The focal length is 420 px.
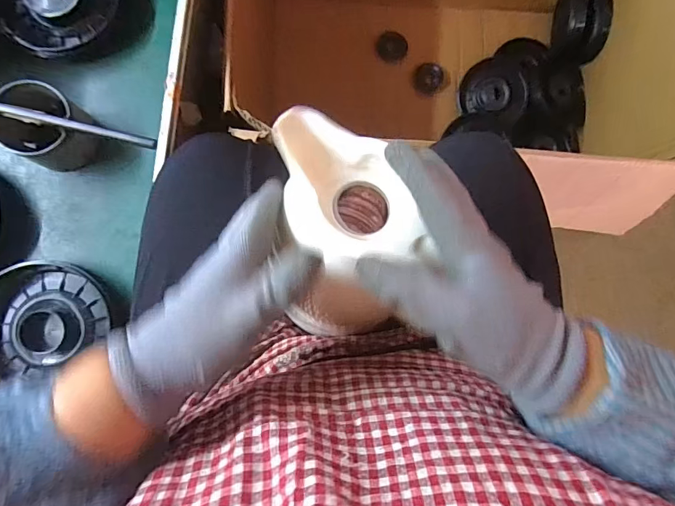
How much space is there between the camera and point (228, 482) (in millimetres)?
209

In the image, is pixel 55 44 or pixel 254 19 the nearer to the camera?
pixel 55 44

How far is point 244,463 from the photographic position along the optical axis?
0.714 feet

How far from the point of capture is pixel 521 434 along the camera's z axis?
0.738 ft

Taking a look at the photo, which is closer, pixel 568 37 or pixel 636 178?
pixel 636 178

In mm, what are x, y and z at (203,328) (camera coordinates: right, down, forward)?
(-70, 40, 226)

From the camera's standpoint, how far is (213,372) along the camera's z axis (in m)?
0.220

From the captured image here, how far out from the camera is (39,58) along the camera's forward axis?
488mm

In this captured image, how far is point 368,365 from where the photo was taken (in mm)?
315

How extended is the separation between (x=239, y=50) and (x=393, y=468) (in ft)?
2.668

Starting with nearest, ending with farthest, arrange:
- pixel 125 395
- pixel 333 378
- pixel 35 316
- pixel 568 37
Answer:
1. pixel 125 395
2. pixel 333 378
3. pixel 35 316
4. pixel 568 37

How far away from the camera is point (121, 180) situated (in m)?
0.489

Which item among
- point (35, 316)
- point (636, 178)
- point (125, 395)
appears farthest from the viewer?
point (636, 178)

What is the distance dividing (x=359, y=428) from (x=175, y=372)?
10.7 centimetres

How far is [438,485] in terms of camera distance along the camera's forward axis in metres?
0.194

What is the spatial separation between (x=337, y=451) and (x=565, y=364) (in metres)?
0.128

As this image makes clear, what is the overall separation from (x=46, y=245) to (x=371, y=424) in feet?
1.351

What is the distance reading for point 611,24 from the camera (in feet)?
2.446

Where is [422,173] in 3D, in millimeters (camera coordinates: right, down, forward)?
(52, -48, 249)

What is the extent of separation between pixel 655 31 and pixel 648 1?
0.184 ft

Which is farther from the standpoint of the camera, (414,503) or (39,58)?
(39,58)

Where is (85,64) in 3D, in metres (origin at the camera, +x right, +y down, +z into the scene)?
(-0.278, -0.209, 0.488)

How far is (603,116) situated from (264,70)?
0.682 meters
